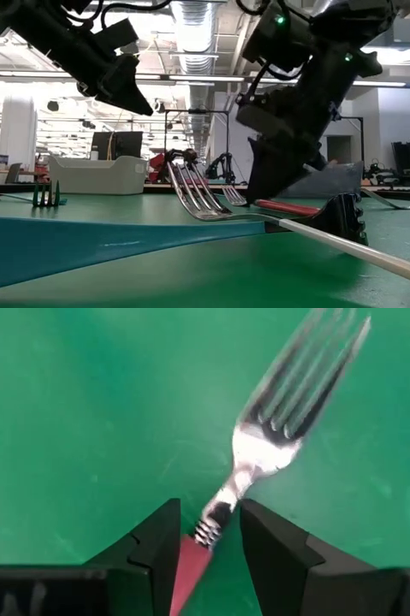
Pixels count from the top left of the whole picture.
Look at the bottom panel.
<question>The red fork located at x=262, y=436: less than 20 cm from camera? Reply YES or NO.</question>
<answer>YES</answer>
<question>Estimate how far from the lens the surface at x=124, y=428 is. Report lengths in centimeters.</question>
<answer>12.5</answer>
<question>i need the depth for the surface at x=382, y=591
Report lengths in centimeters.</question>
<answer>4.1</answer>
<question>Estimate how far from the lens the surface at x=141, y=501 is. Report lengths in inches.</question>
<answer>4.7</answer>
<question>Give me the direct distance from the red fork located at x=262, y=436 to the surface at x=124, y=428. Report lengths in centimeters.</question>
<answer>6.1</answer>
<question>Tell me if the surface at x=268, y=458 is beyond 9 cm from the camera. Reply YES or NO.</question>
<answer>YES</answer>
